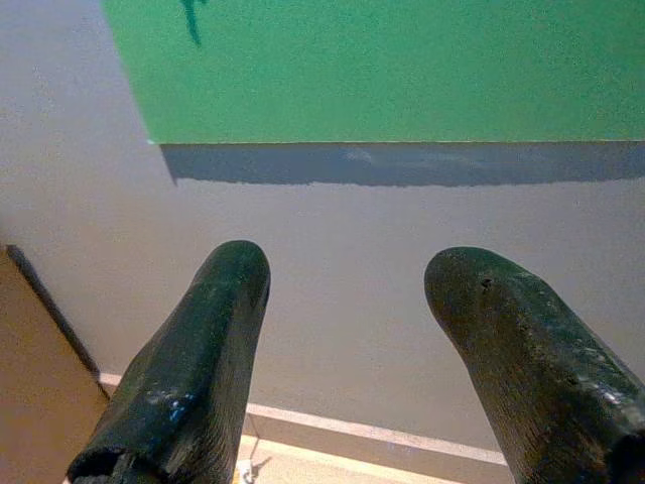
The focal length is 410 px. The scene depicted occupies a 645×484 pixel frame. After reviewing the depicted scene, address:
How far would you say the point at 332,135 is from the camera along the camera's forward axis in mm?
390

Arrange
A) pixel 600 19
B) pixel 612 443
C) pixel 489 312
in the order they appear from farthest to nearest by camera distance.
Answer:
pixel 600 19, pixel 489 312, pixel 612 443

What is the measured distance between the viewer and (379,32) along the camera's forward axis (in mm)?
328

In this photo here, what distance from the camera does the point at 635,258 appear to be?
38.8cm

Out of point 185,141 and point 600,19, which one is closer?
point 600,19

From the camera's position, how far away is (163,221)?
21.26 inches

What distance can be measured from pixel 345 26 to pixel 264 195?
20.3 centimetres

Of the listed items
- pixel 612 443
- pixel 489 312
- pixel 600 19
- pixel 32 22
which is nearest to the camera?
pixel 612 443

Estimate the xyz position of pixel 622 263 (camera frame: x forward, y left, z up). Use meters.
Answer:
(0.395, -0.292, -0.027)

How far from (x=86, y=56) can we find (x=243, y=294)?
1.515 feet

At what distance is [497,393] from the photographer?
0.08 meters

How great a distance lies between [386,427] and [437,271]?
0.69 meters

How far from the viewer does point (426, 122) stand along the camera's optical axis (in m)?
0.36

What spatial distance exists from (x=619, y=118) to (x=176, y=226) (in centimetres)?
48.5

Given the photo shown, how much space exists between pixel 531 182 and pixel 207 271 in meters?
0.37

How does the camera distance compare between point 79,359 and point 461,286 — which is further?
point 79,359

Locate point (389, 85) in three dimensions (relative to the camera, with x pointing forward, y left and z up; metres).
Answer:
(0.349, -0.057, 0.129)

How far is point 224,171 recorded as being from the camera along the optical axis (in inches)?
18.27

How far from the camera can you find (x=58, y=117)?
0.48 metres

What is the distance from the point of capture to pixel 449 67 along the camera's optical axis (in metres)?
0.33

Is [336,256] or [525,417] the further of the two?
[336,256]

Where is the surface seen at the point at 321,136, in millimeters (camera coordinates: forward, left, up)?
(393, 1, 96)

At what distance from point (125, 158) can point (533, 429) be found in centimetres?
52.2
